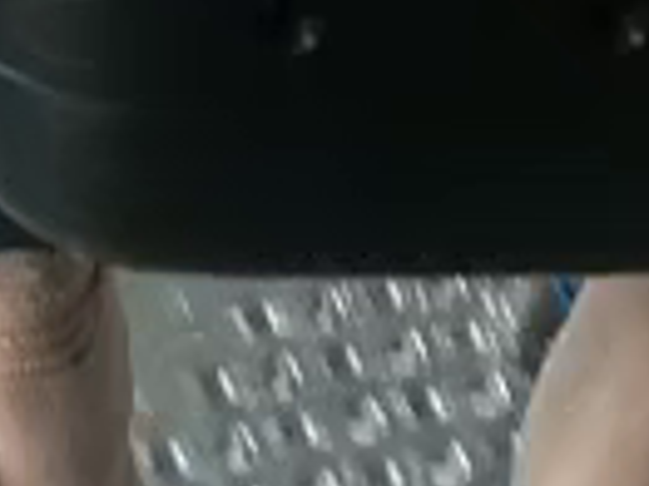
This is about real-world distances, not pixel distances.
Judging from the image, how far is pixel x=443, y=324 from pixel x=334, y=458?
4.2 cm.

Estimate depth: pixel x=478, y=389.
32.6 cm.

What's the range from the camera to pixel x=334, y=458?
31.3 cm.

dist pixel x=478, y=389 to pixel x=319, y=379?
3.4 cm.

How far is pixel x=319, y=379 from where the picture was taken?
32.3 cm.

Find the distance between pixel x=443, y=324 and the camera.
33.4 cm.

